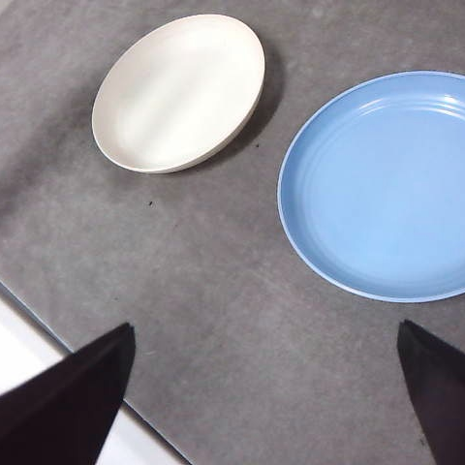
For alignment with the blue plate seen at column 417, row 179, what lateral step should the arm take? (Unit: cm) right: 12.1
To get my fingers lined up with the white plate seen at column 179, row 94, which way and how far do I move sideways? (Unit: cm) left: 9.5
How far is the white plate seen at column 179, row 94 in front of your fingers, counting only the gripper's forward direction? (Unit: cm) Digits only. 39.8
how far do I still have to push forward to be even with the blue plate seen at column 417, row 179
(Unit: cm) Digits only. 24.1
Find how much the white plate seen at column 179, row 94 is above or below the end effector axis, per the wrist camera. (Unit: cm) up: 3.8
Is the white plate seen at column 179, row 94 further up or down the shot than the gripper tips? up
